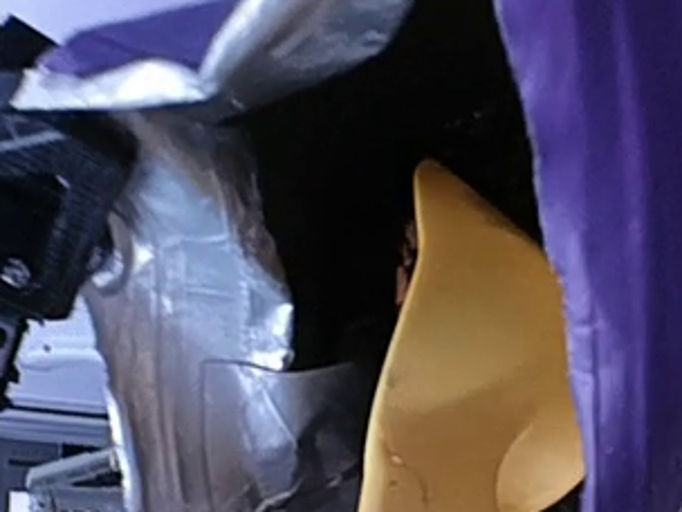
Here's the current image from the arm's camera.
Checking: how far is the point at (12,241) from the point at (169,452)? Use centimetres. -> Straight-line distance, the point at (12,241) to the point at (169,452): 6.3 centimetres.
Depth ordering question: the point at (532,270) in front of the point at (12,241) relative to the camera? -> yes
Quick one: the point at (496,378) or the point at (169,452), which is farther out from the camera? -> From the camera's viewpoint, the farther of the point at (169,452) and the point at (496,378) is the point at (169,452).
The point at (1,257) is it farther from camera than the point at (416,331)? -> yes
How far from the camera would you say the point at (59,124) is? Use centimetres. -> The distance between the camera and the point at (59,124) comes out to 12.6 centimetres.
